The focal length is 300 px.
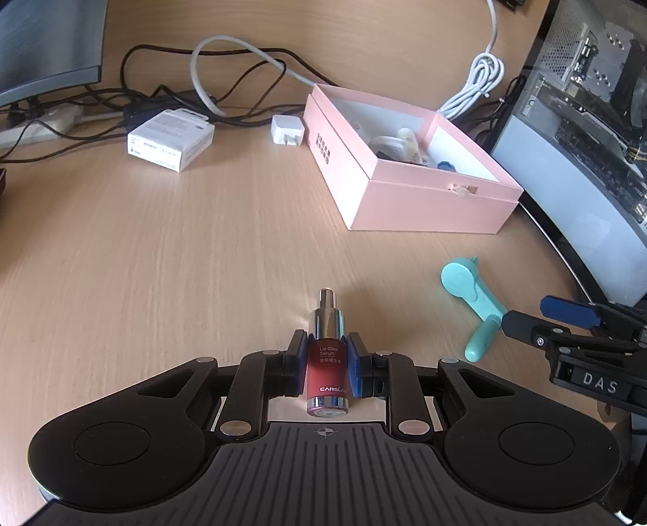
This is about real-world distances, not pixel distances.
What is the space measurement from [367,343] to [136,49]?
0.418 meters

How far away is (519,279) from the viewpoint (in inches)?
10.91

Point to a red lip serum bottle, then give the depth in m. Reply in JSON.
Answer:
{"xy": [326, 376], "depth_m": 0.133}

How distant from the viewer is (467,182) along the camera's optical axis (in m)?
0.244

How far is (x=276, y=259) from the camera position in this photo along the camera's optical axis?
0.694ft

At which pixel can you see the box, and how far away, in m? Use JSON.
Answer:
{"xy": [425, 206], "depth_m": 0.251}

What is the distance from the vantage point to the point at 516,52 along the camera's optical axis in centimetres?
34.7

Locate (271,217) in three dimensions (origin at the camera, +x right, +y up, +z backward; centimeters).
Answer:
(-4.3, 4.1, -24.0)

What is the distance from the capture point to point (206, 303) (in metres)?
0.175

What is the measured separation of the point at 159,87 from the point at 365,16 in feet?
0.955

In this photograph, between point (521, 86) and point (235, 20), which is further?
point (521, 86)

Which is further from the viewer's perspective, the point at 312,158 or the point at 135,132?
the point at 312,158

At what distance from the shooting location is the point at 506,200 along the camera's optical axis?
27.7cm

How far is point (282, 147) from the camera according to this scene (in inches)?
12.66

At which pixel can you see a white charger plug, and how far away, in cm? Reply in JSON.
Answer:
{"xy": [287, 129], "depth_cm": 31.6}

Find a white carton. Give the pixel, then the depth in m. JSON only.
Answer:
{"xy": [170, 139], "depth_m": 0.239}

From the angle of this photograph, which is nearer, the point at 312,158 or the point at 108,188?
the point at 108,188

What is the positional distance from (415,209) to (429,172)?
0.126 feet

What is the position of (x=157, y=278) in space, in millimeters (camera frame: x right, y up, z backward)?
(-109, -7, -175)

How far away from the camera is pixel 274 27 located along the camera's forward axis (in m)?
0.297

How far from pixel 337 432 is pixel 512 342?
0.219 metres

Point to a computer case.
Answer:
(586,121)
